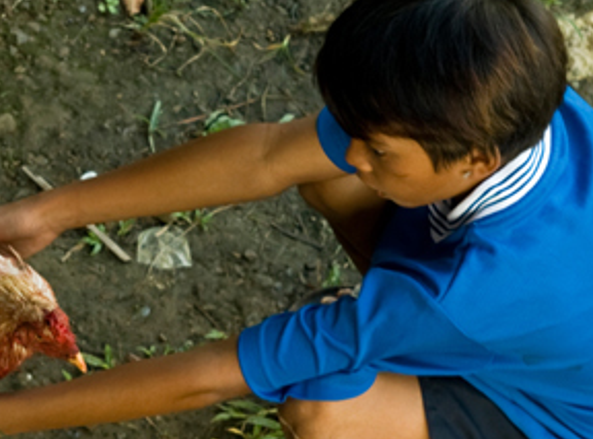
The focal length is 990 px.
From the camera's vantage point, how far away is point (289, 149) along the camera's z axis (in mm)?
2665

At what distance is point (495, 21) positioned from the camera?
76.8 inches

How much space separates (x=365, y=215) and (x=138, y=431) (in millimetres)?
1035

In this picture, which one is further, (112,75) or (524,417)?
(112,75)

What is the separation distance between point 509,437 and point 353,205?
813 mm

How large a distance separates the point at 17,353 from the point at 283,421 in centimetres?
73

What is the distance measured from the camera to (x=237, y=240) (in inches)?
144

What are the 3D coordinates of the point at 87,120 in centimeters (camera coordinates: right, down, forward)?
(-80, -38, 375)

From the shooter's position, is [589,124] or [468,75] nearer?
[468,75]

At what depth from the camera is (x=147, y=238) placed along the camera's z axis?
3582mm

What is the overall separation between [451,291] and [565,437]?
70 centimetres

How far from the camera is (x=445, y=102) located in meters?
1.97

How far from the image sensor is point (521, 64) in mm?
1974

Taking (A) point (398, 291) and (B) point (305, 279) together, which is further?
(B) point (305, 279)

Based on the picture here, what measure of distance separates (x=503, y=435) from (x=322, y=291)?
66 centimetres

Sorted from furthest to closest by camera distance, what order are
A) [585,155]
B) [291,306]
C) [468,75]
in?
[291,306] → [585,155] → [468,75]

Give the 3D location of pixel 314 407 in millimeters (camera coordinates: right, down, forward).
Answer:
(42, 454, 2373)

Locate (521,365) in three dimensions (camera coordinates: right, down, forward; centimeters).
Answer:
(51, 34, 230)

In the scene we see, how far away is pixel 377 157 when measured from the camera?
2.15 metres

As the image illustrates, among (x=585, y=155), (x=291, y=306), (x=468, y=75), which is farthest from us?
(x=291, y=306)

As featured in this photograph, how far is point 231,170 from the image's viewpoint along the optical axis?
8.82ft

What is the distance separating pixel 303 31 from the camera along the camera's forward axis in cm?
417

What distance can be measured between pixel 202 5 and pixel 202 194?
164cm
